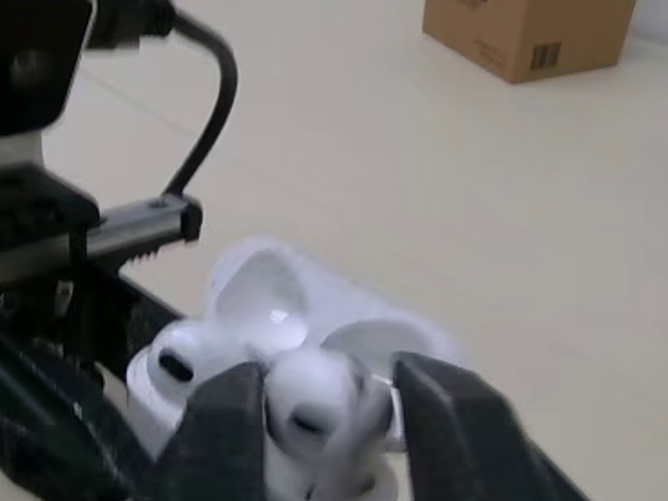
The distance from the camera to the spot at (524, 100) comes out to 0.549m.
For the spot at (29, 28) versus the spot at (136, 333), closer to the camera is the spot at (29, 28).
Comparing how far the spot at (290, 324) and the spot at (13, 328) are from the camera, the farther is the spot at (13, 328).
From the viewpoint of this photo, the spot at (216, 431) is 0.074m away.
Looking through the camera, the spot at (71, 467) is about 0.110m away.
The segment joining the spot at (13, 328) and the spot at (71, 467) has a length of 0.050m.
